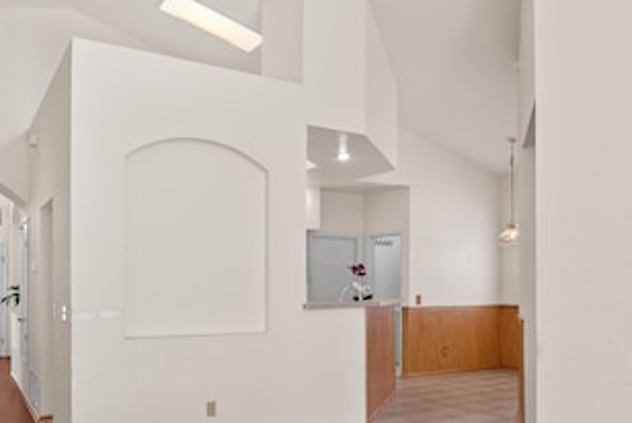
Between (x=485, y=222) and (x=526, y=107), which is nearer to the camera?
(x=526, y=107)

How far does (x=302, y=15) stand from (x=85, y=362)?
125 inches

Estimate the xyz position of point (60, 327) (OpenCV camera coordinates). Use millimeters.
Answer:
(-1876, 880, 4639)

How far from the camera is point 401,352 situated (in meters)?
8.26

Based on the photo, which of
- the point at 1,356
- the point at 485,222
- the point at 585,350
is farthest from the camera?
the point at 1,356

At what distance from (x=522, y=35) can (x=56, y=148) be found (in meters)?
3.80

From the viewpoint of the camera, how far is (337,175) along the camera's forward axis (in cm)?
763

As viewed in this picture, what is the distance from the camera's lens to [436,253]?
28.3 feet

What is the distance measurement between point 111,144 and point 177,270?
3.16ft

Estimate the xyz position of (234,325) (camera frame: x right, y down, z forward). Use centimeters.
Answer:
(-62, 90, 473)

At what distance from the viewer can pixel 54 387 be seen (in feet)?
16.2

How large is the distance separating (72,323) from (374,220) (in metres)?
5.56

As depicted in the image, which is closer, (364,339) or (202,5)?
(364,339)

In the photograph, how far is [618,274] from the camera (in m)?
3.17

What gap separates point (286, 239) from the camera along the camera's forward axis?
4.95m

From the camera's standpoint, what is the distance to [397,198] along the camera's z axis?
28.4 feet

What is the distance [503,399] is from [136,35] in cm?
587

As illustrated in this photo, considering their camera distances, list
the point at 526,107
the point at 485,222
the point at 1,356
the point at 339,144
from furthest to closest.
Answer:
the point at 1,356 → the point at 485,222 → the point at 339,144 → the point at 526,107

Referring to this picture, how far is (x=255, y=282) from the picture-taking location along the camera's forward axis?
15.9ft

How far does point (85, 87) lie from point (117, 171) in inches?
22.7

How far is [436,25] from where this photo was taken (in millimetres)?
5793

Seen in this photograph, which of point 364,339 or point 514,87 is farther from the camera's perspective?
point 514,87

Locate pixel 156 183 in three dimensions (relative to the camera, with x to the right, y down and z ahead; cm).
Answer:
(-113, -17, 460)
